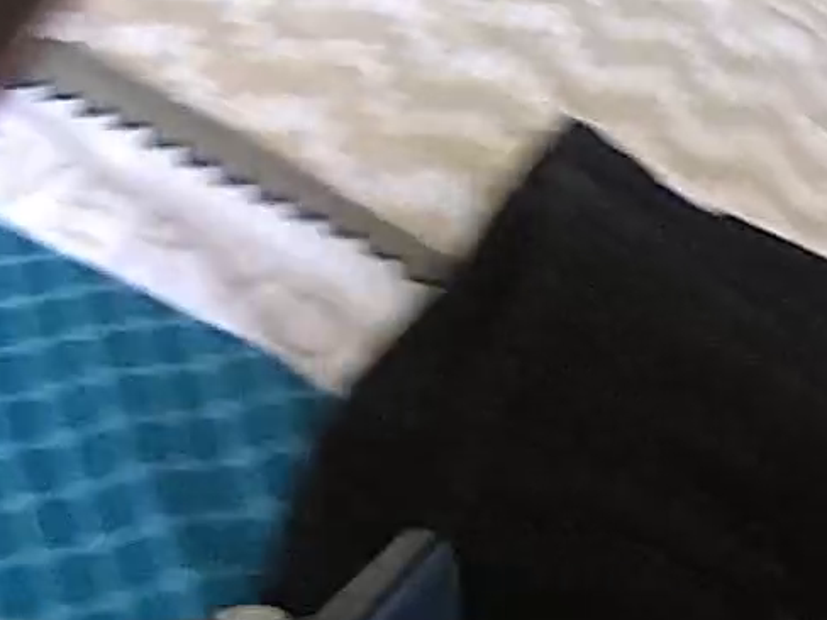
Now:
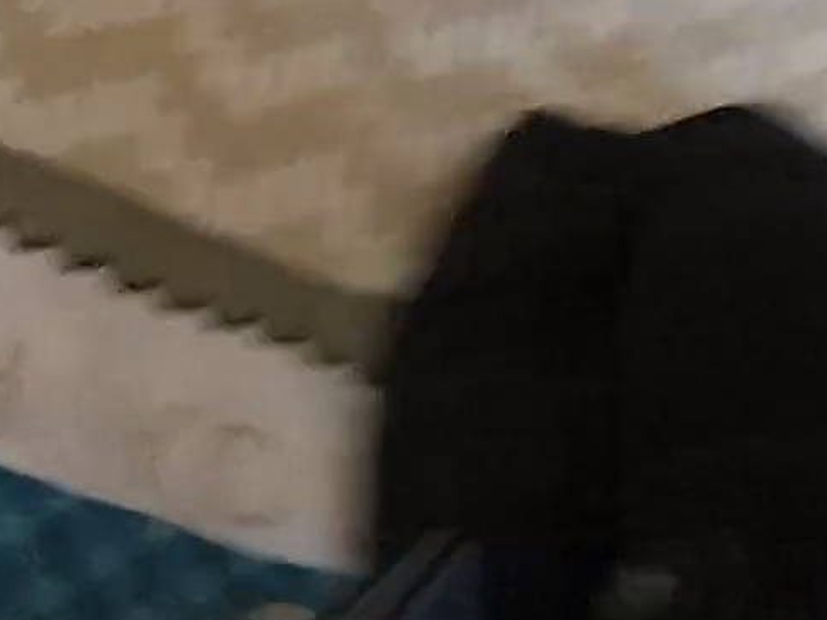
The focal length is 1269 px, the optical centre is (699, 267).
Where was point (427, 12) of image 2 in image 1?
out of view
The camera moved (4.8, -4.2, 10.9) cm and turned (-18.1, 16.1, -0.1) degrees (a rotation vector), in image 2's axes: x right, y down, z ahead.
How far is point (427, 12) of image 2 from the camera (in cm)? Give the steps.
Match in image 1: out of view, so can't triangulate
Depth by eye ≈ 27.4 cm
